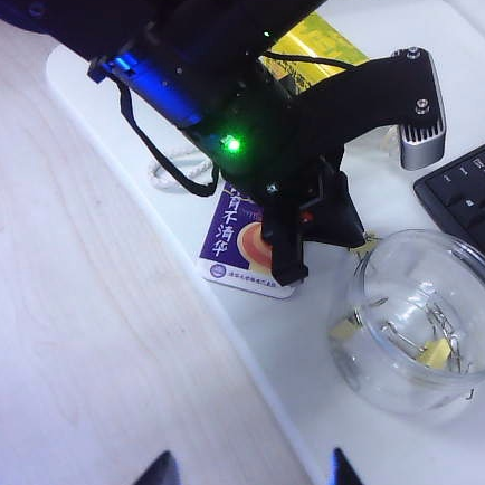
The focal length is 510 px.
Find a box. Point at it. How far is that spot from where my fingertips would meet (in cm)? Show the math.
Where the fingertips would meet: pixel (258, 456), depth ≈ 9.6 cm
Box: pixel (435, 323), depth ≈ 36.3 cm
Forward = object depth - fingertip depth = 36.3 - 9.6 = 26.7 cm
Right of the fingertips ≈ 10.1 cm
Down from the fingertips ≈ 0.9 cm
Straight-line distance = √(forward² + right² + down²) = √(26.7² + 10.1² + 0.9²) = 28.6 cm
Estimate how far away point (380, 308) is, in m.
0.357
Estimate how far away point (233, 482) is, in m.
0.330
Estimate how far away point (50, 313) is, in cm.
36.1
